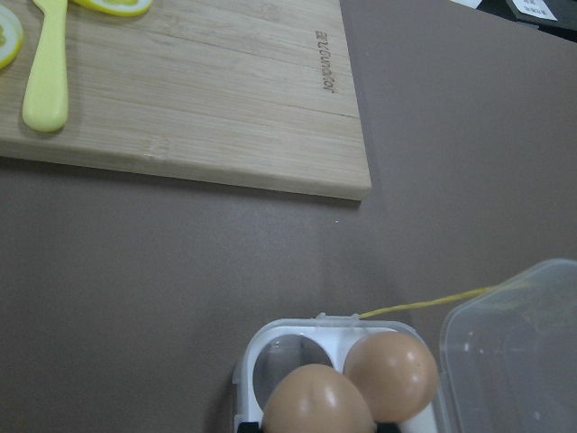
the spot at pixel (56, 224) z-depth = 23 cm
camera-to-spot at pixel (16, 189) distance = 23 cm
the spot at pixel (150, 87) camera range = 27 cm
